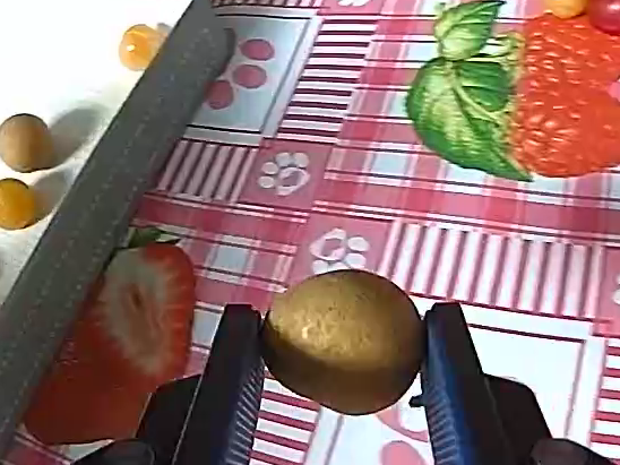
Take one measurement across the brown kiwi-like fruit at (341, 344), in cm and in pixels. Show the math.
Real span ≈ 2.4 cm
Opposite edges: (315, 402), (374, 274)
Apparent span = √((374 - 315)² + (402 - 274)²) = 141 px
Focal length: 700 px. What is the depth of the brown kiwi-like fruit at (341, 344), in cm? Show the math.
Distance from the camera = focal length × real span / apparent span = 700 × 2.4 / 141 = 11.9 cm
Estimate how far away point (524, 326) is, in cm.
19.3
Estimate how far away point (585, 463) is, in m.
0.070
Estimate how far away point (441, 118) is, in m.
0.244
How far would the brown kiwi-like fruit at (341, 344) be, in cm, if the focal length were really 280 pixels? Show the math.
Distance from the camera = focal length × real span / apparent span = 280 × 2.4 / 141 = 4.8 cm
